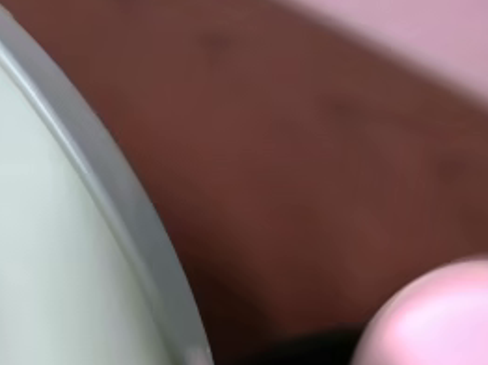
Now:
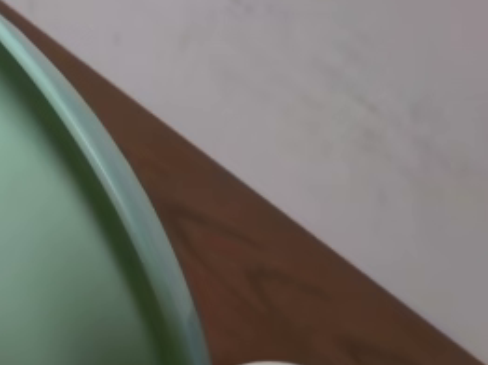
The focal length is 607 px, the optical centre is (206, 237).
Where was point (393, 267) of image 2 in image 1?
out of view
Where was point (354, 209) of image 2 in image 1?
out of view
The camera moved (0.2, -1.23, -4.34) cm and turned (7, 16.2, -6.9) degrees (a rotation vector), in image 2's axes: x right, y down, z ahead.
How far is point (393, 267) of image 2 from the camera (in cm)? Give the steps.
Match in image 1: out of view, so can't triangulate
Depth by eye ≈ 58.7 cm
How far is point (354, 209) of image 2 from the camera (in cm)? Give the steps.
Match in image 1: out of view, so can't triangulate
Depth by eye ≈ 56.7 cm
